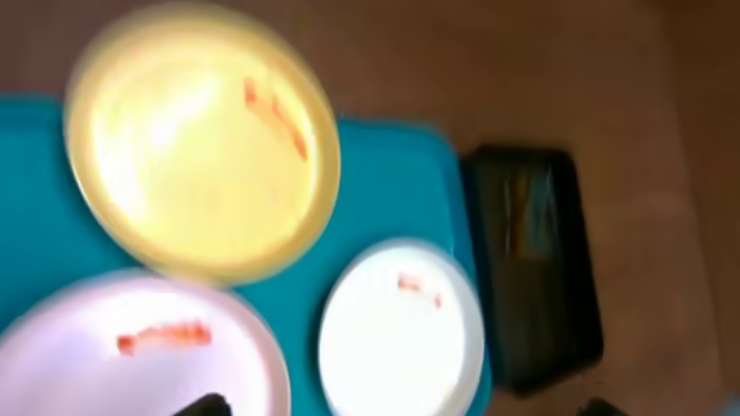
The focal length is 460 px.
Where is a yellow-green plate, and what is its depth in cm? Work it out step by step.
Position in the image: (203, 141)
Edge pixels: (66, 145), (337, 145)
Apparent size = 337 − 66 = 271 px
True size ≈ 18.1 cm
Distance from the camera = focal length × true size / apparent size = 460 × 18.1 / 271 = 30.7 cm
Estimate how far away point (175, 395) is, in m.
0.307
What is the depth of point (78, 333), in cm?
27.4
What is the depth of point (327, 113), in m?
0.368
